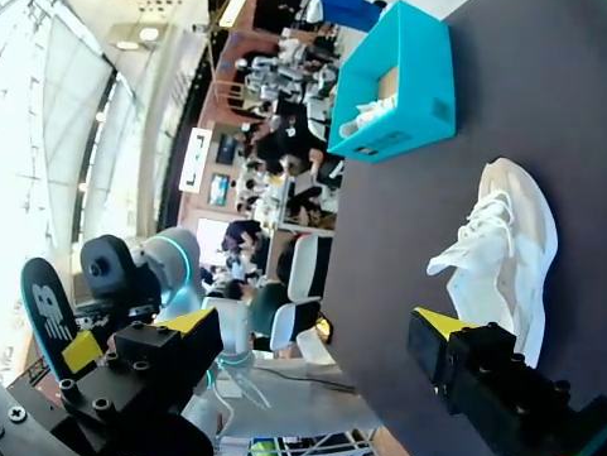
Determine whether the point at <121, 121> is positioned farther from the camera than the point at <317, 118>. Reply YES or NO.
YES
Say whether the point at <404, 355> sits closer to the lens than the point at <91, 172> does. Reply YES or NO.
YES
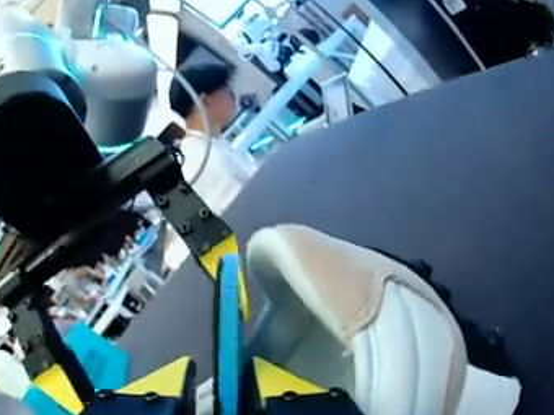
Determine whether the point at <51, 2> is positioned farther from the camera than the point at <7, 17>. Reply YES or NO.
YES
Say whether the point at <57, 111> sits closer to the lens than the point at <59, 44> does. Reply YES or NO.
YES
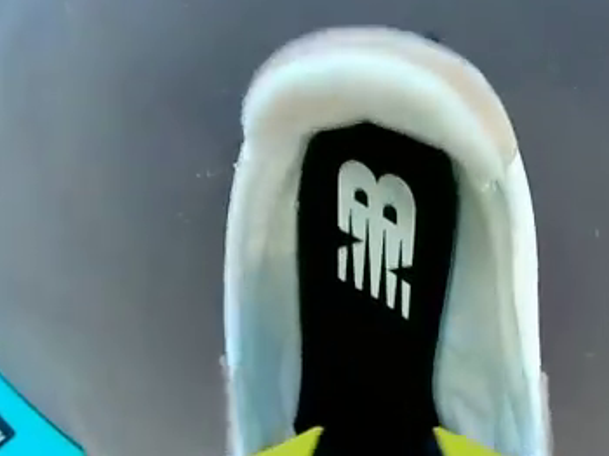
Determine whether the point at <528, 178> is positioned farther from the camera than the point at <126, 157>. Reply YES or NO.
NO
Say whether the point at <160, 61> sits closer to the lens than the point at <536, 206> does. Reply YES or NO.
NO
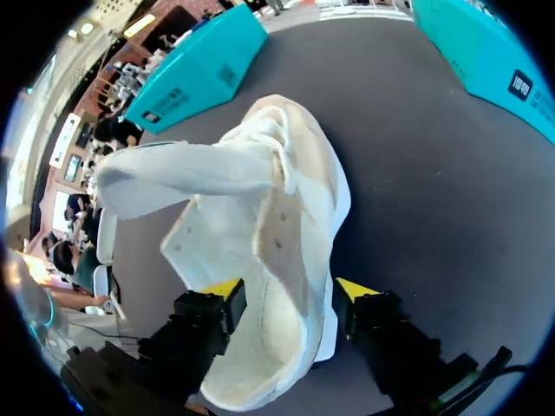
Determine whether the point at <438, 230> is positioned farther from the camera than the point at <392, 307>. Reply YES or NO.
YES
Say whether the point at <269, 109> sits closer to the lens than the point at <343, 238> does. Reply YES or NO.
YES
